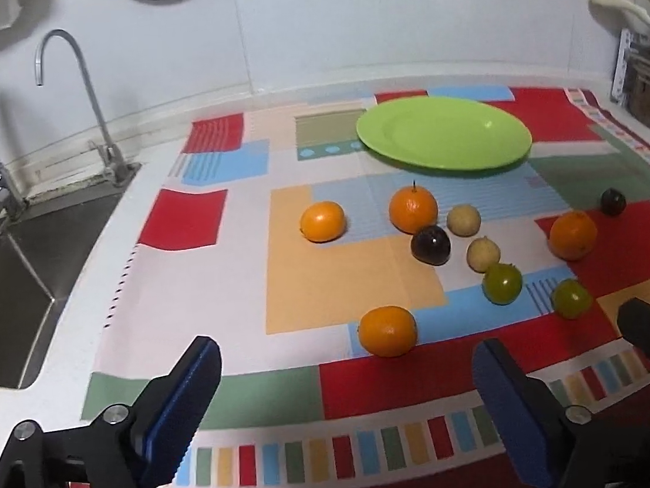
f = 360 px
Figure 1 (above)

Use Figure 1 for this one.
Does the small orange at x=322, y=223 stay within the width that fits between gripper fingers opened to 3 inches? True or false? true
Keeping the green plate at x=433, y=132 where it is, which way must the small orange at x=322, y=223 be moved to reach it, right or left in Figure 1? right
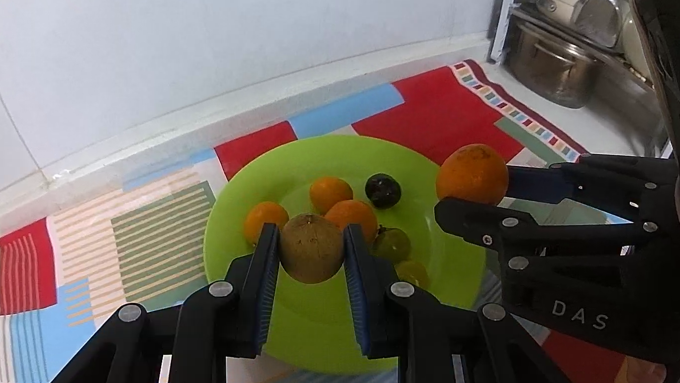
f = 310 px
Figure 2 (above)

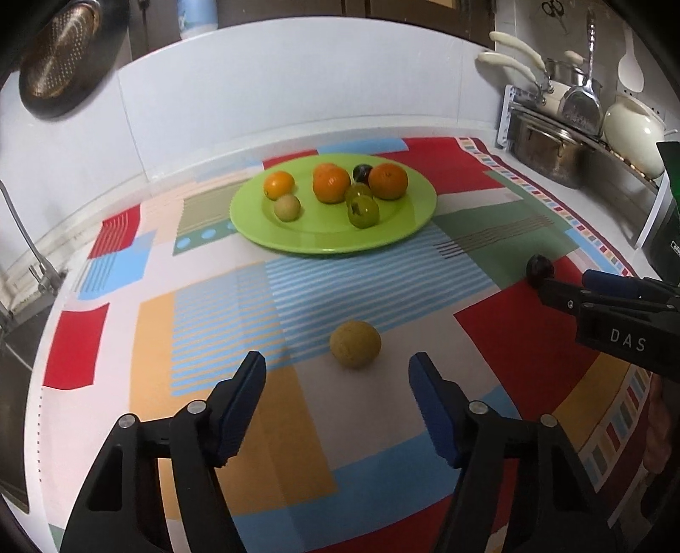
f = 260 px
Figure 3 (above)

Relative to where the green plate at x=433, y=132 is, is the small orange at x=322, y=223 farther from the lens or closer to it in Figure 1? closer
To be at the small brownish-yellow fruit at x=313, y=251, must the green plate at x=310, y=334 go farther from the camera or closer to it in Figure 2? closer
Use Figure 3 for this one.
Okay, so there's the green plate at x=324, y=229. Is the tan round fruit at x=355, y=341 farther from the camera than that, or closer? closer
